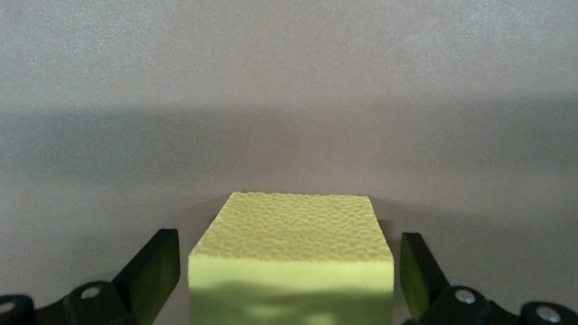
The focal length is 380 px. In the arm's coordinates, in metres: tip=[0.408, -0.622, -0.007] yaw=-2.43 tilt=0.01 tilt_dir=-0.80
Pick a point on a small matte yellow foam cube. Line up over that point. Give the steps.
Small matte yellow foam cube: pixel (284, 265)
Going straight down, the gripper lands at: (290, 250)
Error right in the image ≈ 0.003 m
Error up in the image ≈ 0.021 m, ignoring height (the point only appears below the landing spot because of the viewpoint)
Image right, in the arm's axes = (cos(yaw), sin(yaw)) = (cos(-2.43), sin(-2.43)) = (-0.757, -0.653)
Image up, in the arm's axes = (-sin(yaw), cos(yaw)) = (0.653, -0.757)
Move = error right × image right + error up × image up = 0.003 × (-0.757, -0.653) + 0.021 × (0.653, -0.757) = (0.011, -0.018) m
Goal = tip + move = (0.408, -0.622) + (0.011, -0.018) = (0.419, -0.640) m
Length of the move = √(0.011² + (-0.018)²) = 0.021 m
Lined up before the move (within 0.02 m)? 0.021 ≥ 0.02, so no
